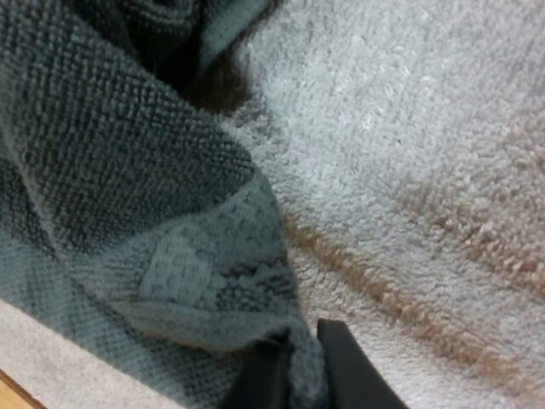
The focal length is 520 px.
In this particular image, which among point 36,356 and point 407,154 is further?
point 36,356

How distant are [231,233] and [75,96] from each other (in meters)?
0.05

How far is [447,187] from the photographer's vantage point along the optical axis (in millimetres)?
146

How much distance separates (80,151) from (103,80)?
19 mm

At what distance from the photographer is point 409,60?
0.14m

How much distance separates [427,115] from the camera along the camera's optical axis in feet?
0.47

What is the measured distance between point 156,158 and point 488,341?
0.11 meters

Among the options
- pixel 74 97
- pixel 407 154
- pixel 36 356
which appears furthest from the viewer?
pixel 36 356

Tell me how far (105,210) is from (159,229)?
15mm

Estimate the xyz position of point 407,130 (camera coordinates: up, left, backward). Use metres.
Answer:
(0.023, -0.036, -0.146)

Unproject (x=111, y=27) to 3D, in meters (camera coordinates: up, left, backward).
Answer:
(0.048, 0.043, -0.136)

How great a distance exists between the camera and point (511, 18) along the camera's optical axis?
5.16 inches

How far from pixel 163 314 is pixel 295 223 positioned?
0.06m

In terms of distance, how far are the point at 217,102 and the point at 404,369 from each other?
105 mm

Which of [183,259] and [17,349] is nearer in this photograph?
[183,259]

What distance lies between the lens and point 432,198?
149 millimetres

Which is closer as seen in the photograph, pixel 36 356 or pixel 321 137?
pixel 321 137

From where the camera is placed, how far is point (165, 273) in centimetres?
13.4

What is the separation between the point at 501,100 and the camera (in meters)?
0.14

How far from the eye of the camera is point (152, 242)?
0.464 ft

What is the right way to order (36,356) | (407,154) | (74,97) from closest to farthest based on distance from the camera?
(74,97)
(407,154)
(36,356)

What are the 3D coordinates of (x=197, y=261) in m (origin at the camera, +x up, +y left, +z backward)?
(-0.013, 0.021, -0.134)

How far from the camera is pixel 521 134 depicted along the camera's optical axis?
5.37 inches
